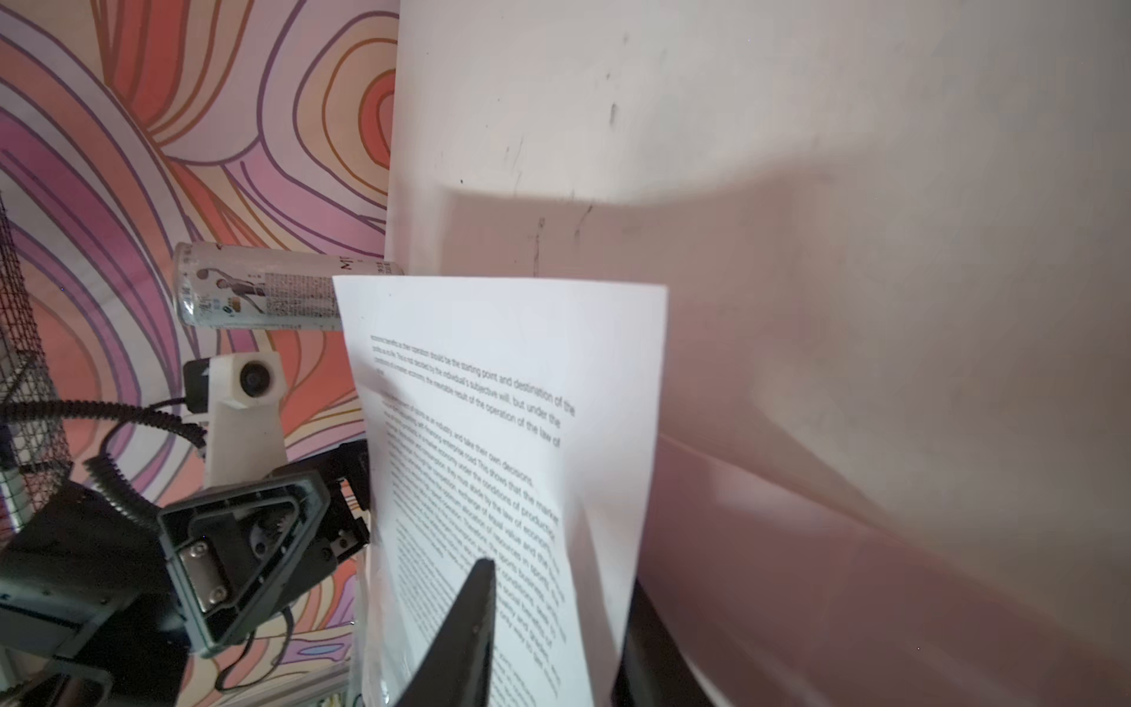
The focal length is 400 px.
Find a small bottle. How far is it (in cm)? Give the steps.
Position in the image: (237, 288)
Edge pixels: (283, 328), (290, 251)
Span in the image = √((290 - 283)² + (328 - 251)²) = 77 px
Actual span ≈ 5.4 cm
Depth = focal length · actual span / span in the image = 400 · 5.4 / 77 = 28.1 cm
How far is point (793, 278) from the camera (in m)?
0.070
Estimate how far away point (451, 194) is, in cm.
22.8
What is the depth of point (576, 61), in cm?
12.4
